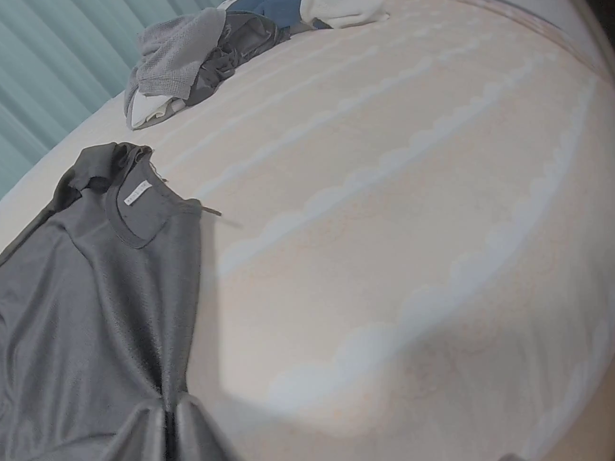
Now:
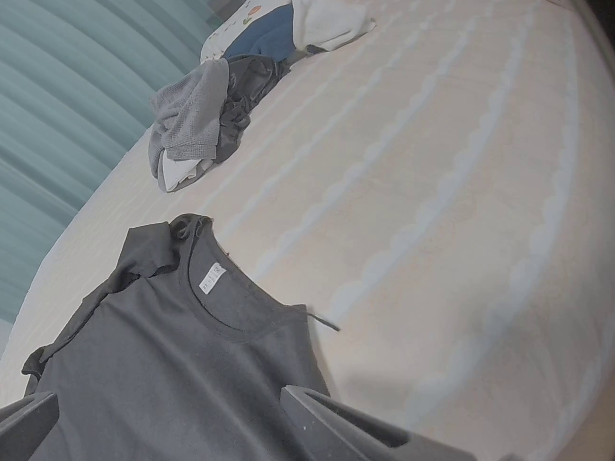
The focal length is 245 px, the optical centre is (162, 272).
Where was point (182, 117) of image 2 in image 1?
[163, 51]
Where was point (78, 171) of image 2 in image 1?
[58, 110]
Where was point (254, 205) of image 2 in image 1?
[210, 140]
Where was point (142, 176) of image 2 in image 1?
[116, 116]
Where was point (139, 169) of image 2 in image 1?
[116, 110]
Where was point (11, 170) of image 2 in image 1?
out of view
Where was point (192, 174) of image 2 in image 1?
[161, 112]
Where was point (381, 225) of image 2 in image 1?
[339, 163]
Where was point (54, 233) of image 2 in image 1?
[21, 171]
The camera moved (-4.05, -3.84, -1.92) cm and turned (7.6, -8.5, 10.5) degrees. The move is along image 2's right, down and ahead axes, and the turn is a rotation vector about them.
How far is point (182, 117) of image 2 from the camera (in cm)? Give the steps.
In image 1: (163, 51)
Lens distortion: too large to triangulate
Depth ≈ 33.8 cm
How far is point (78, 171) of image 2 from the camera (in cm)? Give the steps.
In image 1: (58, 110)
Lens distortion: too large to triangulate
Depth ≈ 156.0 cm
